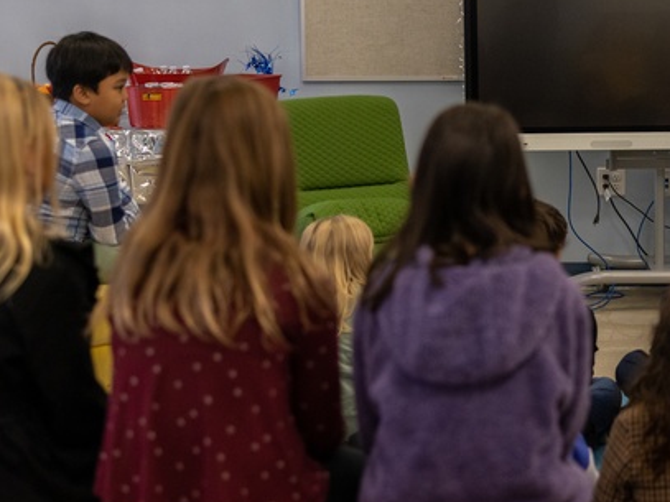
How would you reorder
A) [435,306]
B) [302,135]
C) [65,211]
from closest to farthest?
[435,306], [65,211], [302,135]

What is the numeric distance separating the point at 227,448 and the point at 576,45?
350 centimetres

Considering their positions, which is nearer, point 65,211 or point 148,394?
point 148,394

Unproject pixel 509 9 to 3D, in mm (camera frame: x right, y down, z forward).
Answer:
(589, -820, 5285)

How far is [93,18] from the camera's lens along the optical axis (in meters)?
5.99

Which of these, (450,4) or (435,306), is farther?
(450,4)

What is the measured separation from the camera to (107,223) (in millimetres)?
3803

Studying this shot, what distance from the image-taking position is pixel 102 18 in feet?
19.6

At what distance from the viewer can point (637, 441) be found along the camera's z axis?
95.7 inches

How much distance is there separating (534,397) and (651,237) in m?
3.97

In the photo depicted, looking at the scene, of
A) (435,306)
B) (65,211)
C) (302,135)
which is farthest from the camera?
(302,135)

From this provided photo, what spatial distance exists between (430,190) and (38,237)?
596 mm

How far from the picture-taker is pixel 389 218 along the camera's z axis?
474 centimetres

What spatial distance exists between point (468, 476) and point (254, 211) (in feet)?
1.48

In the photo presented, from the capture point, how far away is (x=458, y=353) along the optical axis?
198 centimetres

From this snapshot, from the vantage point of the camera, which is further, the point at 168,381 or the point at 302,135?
the point at 302,135

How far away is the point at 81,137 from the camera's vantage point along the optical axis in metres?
3.79

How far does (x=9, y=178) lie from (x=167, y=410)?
0.45 m

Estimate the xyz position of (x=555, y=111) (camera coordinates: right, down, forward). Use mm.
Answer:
(751, -477, 5313)

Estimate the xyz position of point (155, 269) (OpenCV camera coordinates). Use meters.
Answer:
(-0.23, 0.02, 2.05)

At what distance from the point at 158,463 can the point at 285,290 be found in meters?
0.28

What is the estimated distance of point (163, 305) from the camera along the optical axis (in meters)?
2.02

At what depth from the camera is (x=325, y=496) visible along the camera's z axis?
7.20 feet
